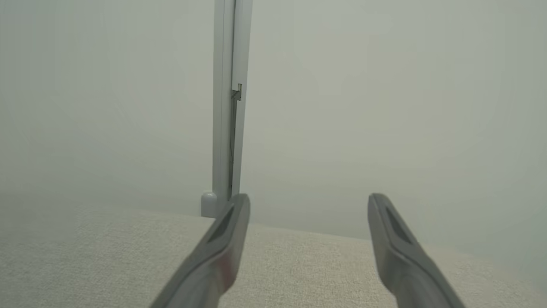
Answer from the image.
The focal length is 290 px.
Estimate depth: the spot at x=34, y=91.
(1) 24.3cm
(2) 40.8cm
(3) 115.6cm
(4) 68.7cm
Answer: 4
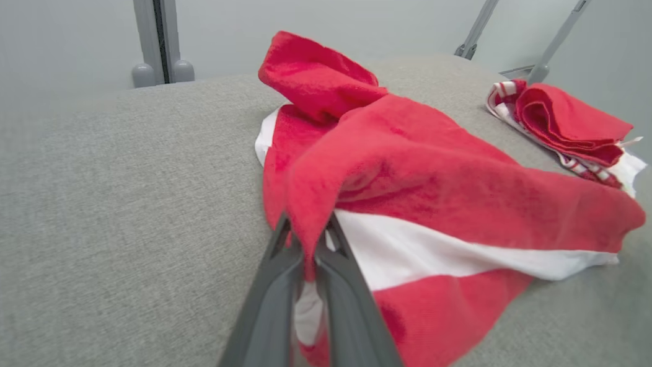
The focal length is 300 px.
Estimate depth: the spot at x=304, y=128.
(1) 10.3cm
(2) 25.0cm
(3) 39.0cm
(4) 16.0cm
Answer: 2
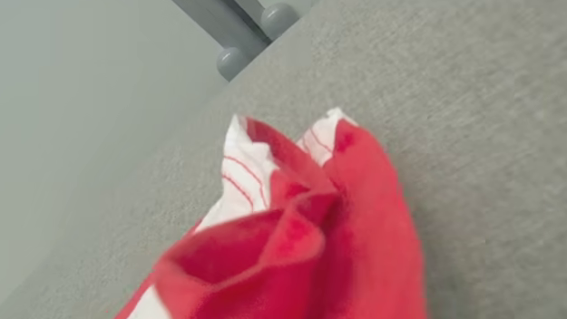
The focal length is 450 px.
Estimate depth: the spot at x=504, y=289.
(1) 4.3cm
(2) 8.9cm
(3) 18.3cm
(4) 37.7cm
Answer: 2
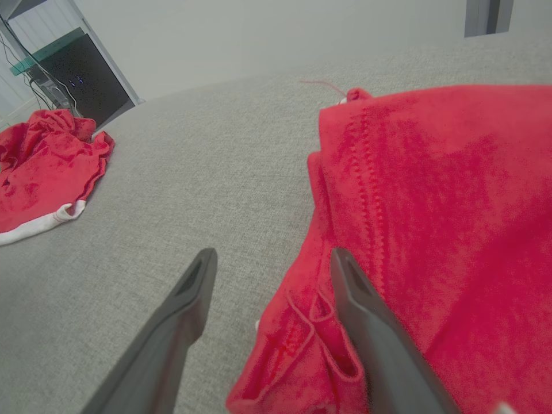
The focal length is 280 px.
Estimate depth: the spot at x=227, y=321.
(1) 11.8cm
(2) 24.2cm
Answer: 1
